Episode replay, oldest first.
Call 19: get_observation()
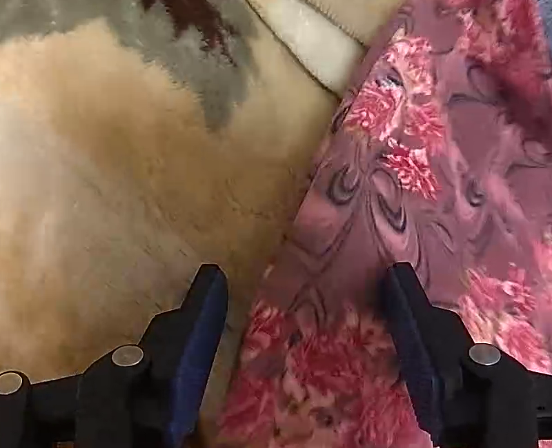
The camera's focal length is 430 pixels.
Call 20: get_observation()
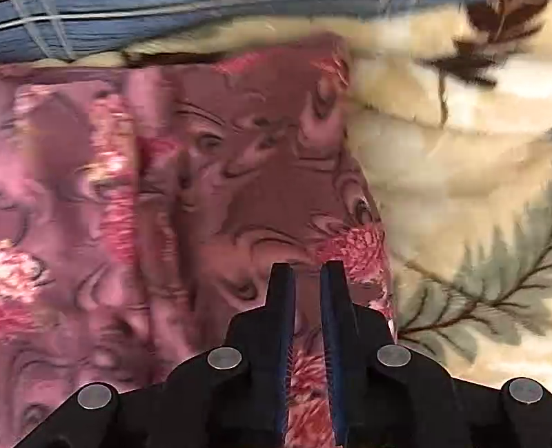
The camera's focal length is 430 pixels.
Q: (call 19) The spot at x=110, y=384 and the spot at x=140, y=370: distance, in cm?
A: 0.6 cm
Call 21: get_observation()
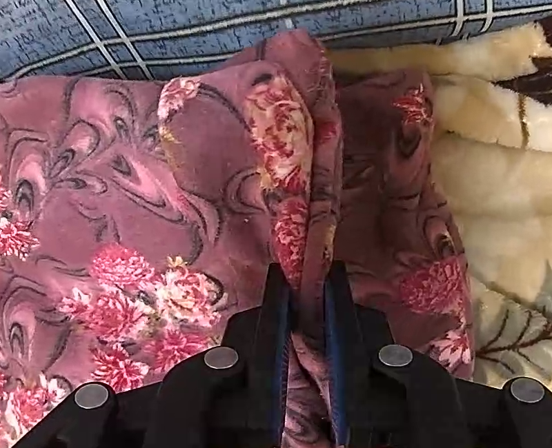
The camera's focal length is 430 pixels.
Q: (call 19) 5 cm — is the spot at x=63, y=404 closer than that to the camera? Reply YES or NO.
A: NO
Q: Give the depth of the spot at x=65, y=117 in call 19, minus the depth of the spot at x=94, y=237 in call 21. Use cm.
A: -8.6 cm
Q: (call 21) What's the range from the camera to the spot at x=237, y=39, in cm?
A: 17.7 cm
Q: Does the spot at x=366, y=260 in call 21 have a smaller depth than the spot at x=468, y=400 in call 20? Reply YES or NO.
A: NO
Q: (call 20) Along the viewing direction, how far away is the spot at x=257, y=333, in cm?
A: 9.3 cm
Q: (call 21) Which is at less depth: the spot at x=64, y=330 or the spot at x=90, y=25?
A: the spot at x=90, y=25
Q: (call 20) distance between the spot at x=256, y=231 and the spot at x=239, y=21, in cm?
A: 11.0 cm
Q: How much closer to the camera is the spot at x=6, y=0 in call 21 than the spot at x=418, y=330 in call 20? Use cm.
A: 7.3 cm
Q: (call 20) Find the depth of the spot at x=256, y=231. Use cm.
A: 19.9 cm
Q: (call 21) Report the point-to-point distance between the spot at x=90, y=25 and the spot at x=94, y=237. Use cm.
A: 9.3 cm
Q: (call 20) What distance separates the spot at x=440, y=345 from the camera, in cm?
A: 21.2 cm
